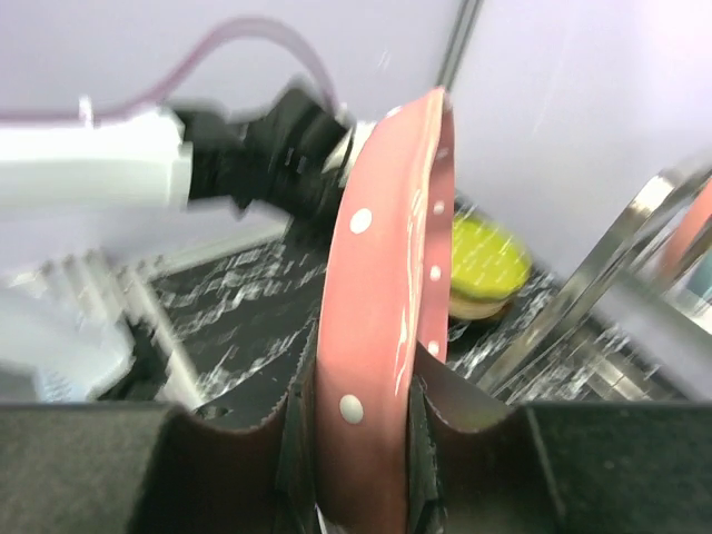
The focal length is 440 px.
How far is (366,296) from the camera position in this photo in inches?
3.85

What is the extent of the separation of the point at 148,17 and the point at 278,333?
464mm

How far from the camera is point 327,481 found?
10.0 cm

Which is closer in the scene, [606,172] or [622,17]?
[622,17]

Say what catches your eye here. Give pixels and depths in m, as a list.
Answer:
- rack post [579, 295]: 0.446 m
- plate [384, 300]: 0.096 m

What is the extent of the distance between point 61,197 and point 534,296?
2.621 ft

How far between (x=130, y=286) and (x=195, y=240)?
148 millimetres

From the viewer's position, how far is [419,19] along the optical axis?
79.4 centimetres

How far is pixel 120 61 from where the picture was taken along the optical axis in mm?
558

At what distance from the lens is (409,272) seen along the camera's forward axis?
0.10m

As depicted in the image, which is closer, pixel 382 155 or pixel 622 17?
pixel 382 155

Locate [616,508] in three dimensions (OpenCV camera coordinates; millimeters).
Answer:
(17, 16, 29)

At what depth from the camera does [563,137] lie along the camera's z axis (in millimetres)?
787

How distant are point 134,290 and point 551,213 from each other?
0.77 metres

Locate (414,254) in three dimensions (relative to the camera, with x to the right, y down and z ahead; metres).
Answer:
(0.012, -0.004, 0.096)

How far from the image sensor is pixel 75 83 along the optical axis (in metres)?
0.55

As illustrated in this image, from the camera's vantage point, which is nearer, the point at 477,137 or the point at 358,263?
the point at 358,263

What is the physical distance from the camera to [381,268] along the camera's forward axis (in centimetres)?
9.7
